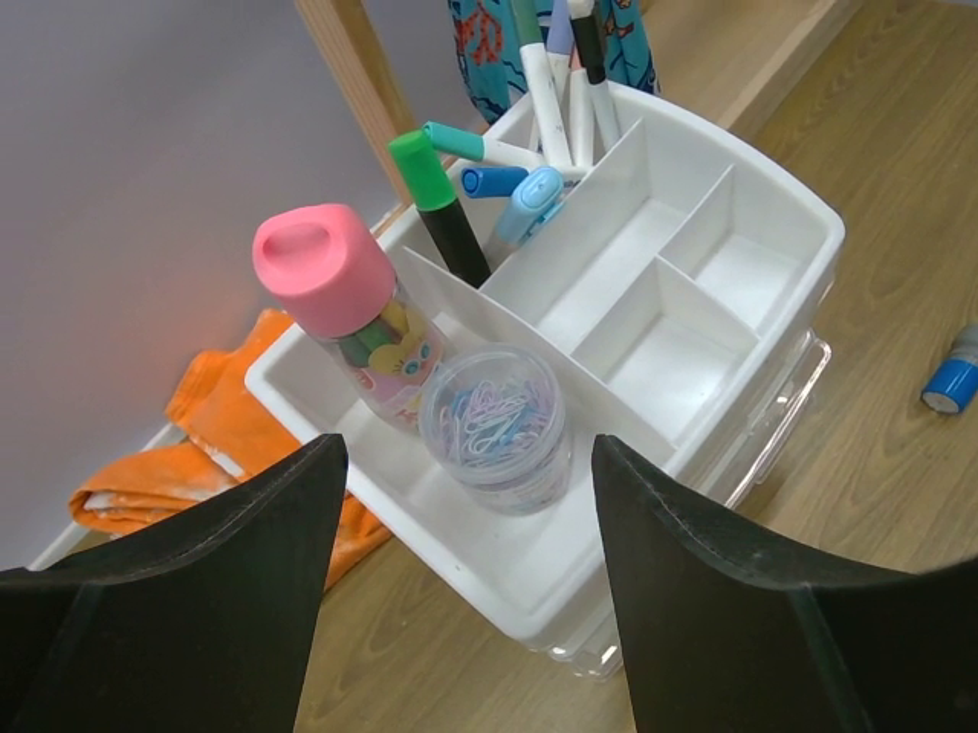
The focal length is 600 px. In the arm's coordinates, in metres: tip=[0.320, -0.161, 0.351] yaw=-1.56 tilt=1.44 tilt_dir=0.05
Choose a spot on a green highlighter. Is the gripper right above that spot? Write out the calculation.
Green highlighter: pixel (439, 206)
Where the gripper would land: (560, 572)
Offset right in the image: about -0.031 m
Offset up in the image: about 0.145 m
Image right, in the arm's axes = (cos(yaw), sin(yaw)) = (cos(-1.56), sin(-1.56)) = (0.011, -1.000)
Image up, in the arm's axes = (-sin(yaw), cos(yaw)) = (1.000, 0.011)
Move = offset right * image right + offset up * image up = -0.031 * (0.011, -1.000) + 0.145 * (1.000, 0.011) = (0.145, 0.033) m
Goal = tip + move = (0.320, -0.161) + (0.145, 0.033) = (0.465, -0.128) m
Length of the move = sqrt(0.145^2 + 0.033^2) = 0.149 m
Lined up (within 0.02 m)? 0.149 >= 0.02, so no
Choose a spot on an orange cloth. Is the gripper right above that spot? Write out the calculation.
Orange cloth: pixel (236, 439)
Where the gripper would land: (560, 572)
Offset right in the image: about -0.280 m
Offset up in the image: about 0.153 m
Image right, in the arm's axes = (cos(yaw), sin(yaw)) = (cos(-1.56), sin(-1.56)) = (0.011, -1.000)
Image up, in the arm's axes = (-sin(yaw), cos(yaw)) = (1.000, 0.011)
Move = offset right * image right + offset up * image up = -0.280 * (0.011, -1.000) + 0.153 * (1.000, 0.011) = (0.150, 0.282) m
Goal = tip + move = (0.320, -0.161) + (0.150, 0.282) = (0.470, 0.121) m
Length of the move = sqrt(0.150^2 + 0.282^2) = 0.319 m
Lined up (within 0.02 m)? 0.319 >= 0.02, so no
